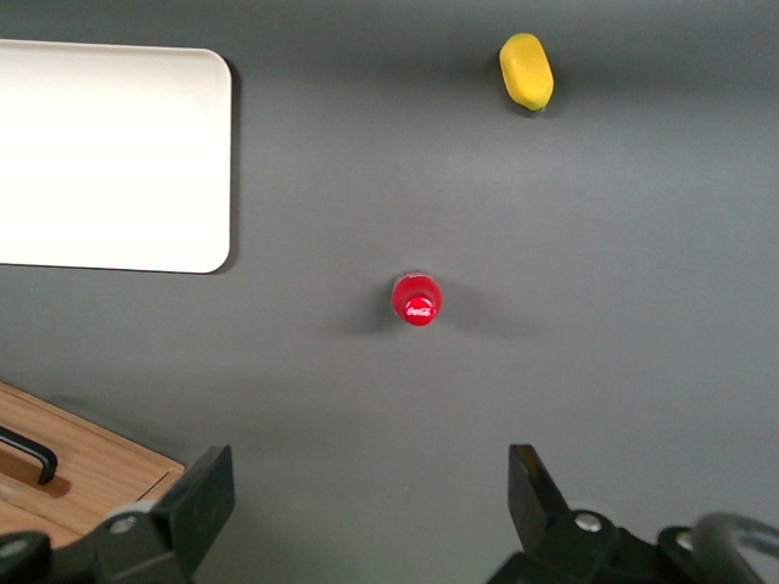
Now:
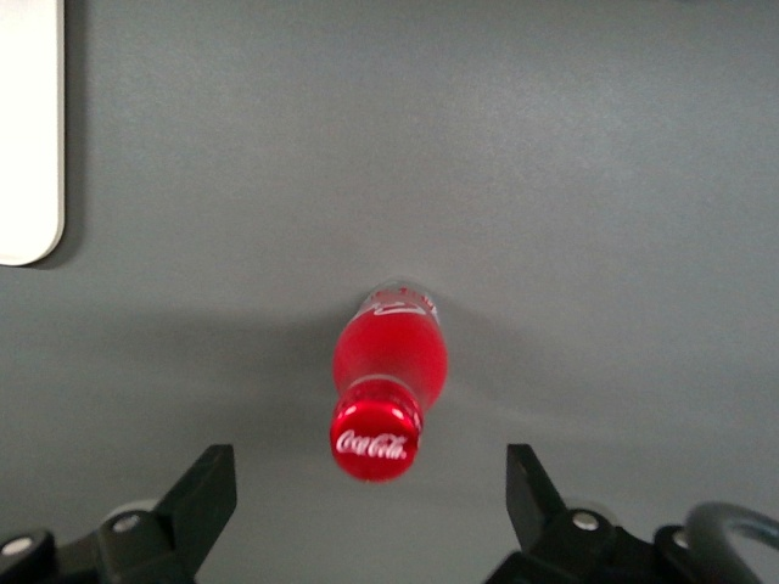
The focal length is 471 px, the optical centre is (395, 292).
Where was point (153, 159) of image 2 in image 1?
[278, 212]
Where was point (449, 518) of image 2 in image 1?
[446, 400]
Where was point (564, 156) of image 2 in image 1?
[494, 199]
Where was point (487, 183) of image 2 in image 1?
[455, 215]
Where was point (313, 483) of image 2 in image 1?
[370, 385]
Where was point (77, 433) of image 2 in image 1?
[236, 365]
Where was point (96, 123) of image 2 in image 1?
[246, 194]
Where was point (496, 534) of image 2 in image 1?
[473, 408]
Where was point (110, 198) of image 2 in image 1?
[254, 233]
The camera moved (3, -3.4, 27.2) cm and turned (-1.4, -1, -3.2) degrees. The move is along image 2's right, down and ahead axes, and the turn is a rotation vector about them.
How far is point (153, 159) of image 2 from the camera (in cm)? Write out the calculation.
Same point in image 1: (278, 212)
Lens distortion: small
With the camera's turn undone = (278, 212) rotated by (1.4, 1, 3.2) degrees = (291, 194)
Shift in x = 291 - 153 = 138 px
Pixels from centre = 291 - 395 = -104 px
Depth = (focal length * move right - pixels from centre * move ahead) / shift = (471 * 3 - (-104) * 27.2) / 138 = (1413 - (-2828.8)) / 138 = 4241.8 / 138 = 30.7 cm
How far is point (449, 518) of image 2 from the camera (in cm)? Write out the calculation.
Same point in image 1: (446, 400)
Lens distortion: small
With the camera's turn undone = (446, 400) rotated by (1.4, 1, 3.2) degrees = (448, 391)
Shift in y = 391 - 518 = -127 px
Pixels from centre = 391 - 292 = 99 px
Depth = (focal length * move down - pixels from centre * move ahead) / shift = (471 * (-3.4) - 99 * 27.2) / (-127) = (-1601.4 - 2692.8) / (-127) = -4294.2 / (-127) = 33.8 cm
